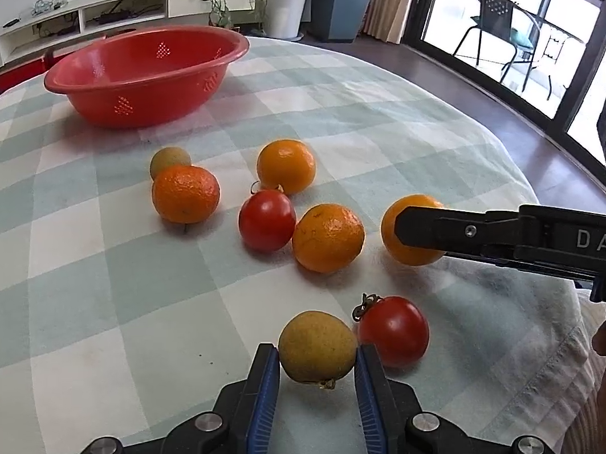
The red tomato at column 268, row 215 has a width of 3.0 cm.
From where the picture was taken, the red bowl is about 21.4 cm away.
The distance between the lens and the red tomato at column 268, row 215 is 17.7 cm.
